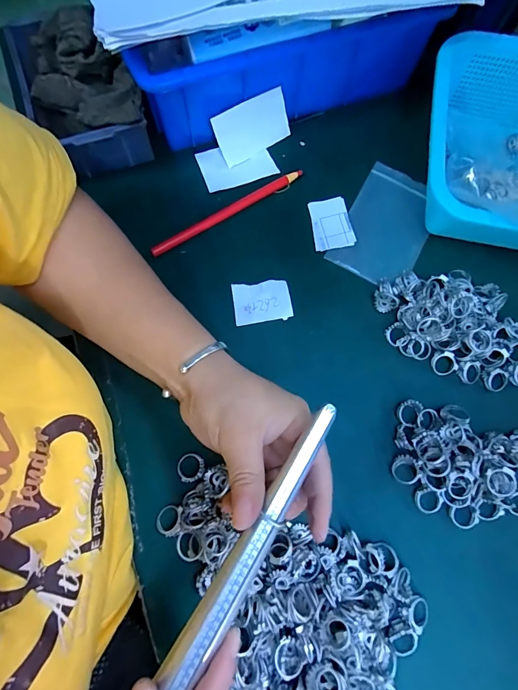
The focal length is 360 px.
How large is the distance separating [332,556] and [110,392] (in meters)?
0.221

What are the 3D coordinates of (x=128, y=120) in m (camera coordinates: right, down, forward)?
(-0.110, -0.190, 0.308)

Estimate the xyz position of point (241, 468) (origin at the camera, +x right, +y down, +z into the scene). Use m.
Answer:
(-0.010, 0.073, 0.215)

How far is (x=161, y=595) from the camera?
0.274 meters

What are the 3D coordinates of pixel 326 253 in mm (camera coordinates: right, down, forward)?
(65, -87, 349)

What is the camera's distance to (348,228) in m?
0.353

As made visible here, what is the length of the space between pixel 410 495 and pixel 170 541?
19.7cm

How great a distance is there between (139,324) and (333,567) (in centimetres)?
22.6

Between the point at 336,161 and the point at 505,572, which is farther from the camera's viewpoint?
the point at 336,161

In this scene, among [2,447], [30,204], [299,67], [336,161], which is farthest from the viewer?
[336,161]

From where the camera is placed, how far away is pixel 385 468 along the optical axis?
0.309m

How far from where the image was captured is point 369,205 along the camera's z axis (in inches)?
14.42

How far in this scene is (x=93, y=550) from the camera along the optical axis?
20.7 centimetres

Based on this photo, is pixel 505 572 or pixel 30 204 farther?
pixel 505 572

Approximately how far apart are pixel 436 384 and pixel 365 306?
9.4cm

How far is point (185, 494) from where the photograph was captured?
29.1cm

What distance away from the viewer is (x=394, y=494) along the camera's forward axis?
30.2 centimetres

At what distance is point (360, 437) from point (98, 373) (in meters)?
0.234

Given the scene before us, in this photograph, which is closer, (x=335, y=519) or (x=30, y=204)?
(x=30, y=204)

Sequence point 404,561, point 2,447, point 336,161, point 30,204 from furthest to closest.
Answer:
point 336,161 → point 404,561 → point 30,204 → point 2,447

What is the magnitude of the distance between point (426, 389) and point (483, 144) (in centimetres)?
25.8

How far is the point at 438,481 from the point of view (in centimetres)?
29.7

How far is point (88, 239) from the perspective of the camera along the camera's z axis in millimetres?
259
